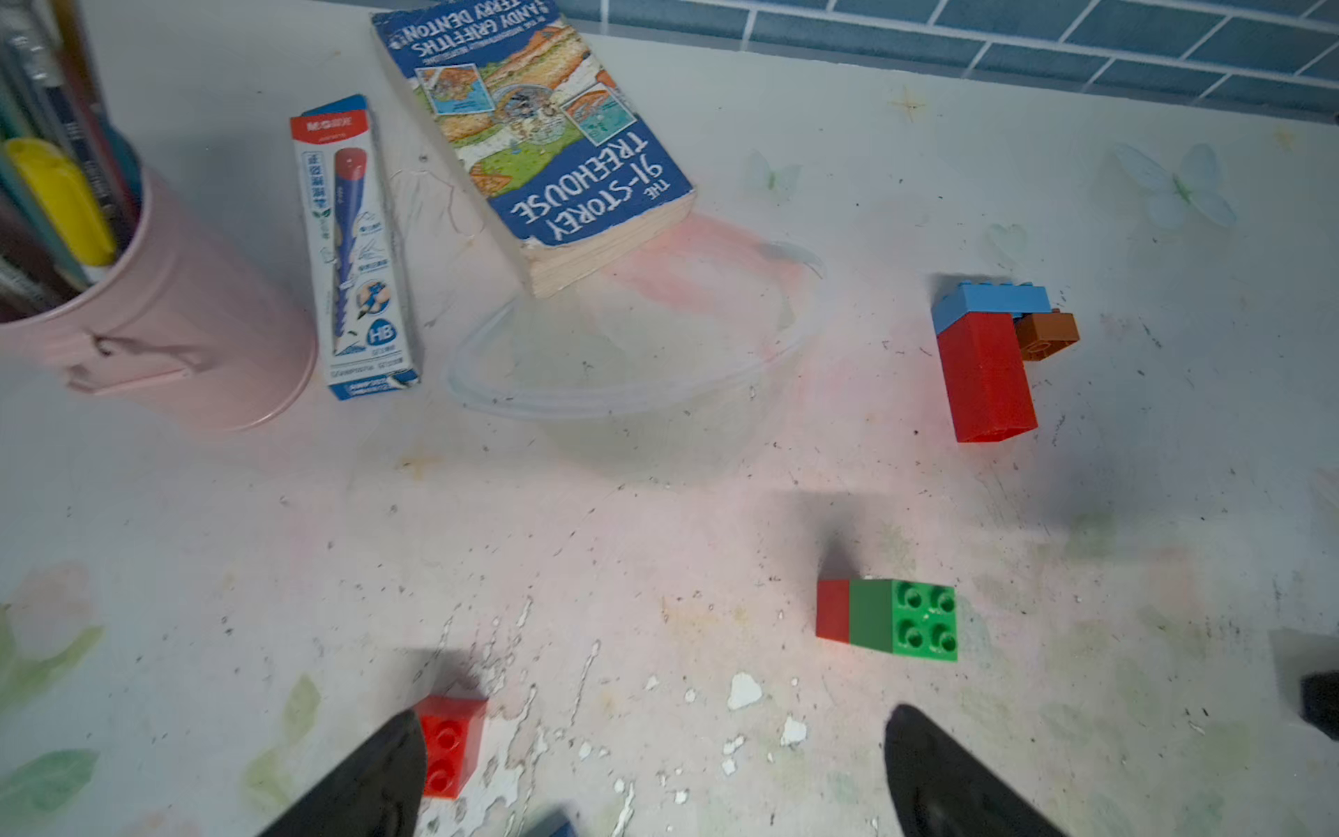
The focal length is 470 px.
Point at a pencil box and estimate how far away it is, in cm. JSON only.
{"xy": [369, 364], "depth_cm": 27.9}
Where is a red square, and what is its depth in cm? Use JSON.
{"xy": [453, 719], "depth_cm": 22.8}
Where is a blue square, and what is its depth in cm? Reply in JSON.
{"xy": [1132, 27], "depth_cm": 40.8}
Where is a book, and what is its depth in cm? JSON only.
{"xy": [579, 181], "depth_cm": 30.6}
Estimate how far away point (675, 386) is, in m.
0.311
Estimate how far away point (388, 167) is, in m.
0.326
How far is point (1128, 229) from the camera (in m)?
0.388
